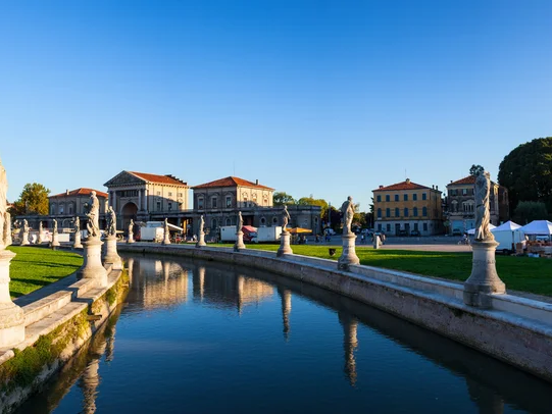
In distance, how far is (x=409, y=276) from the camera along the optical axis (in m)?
14.3

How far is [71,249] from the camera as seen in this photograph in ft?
144

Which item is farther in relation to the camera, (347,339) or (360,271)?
(360,271)

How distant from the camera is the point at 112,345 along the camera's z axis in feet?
38.3

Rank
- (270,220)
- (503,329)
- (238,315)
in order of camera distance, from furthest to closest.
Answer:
(270,220), (238,315), (503,329)

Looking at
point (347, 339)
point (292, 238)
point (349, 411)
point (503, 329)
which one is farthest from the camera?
point (292, 238)

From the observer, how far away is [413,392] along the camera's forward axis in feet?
27.8

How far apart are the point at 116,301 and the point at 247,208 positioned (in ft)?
188

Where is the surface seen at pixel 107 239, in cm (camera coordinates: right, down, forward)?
(-877, 168, 2379)

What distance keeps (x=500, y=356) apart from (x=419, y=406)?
9.53 ft

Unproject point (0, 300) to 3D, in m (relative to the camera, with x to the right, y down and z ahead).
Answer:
(-4.53, 1.54, 7.52)

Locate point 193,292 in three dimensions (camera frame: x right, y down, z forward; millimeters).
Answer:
(-3802, 3923, 20967)

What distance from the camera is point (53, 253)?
3322 cm

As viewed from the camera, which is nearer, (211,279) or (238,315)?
(238,315)

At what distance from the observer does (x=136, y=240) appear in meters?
69.8

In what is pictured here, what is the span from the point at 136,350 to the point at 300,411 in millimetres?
5305

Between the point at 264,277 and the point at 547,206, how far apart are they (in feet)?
177

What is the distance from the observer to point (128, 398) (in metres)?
8.26

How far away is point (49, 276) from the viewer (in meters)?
16.8

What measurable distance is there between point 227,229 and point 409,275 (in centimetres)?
4512

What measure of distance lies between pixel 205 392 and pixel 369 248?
29.9 meters

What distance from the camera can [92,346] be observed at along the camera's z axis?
11.5 m

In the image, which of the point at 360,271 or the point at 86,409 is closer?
the point at 86,409
